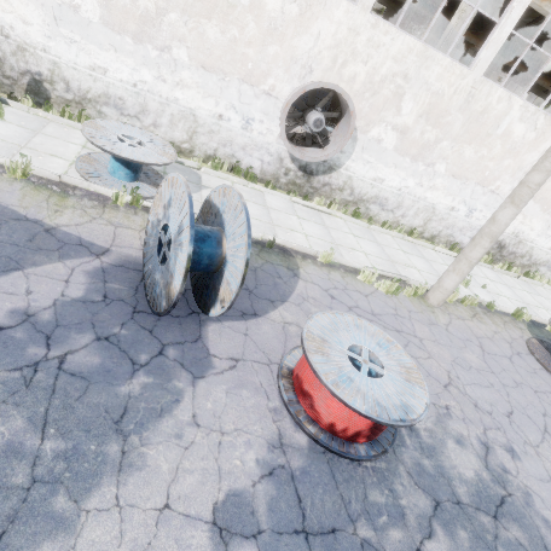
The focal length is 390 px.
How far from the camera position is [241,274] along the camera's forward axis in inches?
210

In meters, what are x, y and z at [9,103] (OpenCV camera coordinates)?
(-6.64, -4.29, 9.29)

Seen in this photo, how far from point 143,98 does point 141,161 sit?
3.60 m

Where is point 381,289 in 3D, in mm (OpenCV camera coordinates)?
(2663, 338, 9927)

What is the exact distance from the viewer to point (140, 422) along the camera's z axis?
4512mm

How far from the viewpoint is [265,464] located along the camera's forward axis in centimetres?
479

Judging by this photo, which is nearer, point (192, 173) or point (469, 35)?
point (192, 173)

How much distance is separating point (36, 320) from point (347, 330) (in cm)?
445

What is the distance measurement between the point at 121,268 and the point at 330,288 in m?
4.62

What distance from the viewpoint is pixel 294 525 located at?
437 cm

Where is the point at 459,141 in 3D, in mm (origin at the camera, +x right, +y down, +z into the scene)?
(6026, -4406, 12799)

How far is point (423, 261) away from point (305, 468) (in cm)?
971

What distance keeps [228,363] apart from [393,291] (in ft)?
18.4

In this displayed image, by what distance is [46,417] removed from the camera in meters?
4.09

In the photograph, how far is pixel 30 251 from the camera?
5846 mm

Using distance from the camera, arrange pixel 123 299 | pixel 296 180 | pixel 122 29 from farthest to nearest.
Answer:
pixel 296 180
pixel 122 29
pixel 123 299

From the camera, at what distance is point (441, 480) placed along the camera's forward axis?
19.1 ft

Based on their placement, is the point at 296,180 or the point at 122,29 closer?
the point at 122,29

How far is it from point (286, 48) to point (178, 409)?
378 inches

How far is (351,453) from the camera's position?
213 inches

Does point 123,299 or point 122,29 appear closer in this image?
point 123,299

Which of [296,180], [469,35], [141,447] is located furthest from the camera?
[469,35]

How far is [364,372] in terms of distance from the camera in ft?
18.4
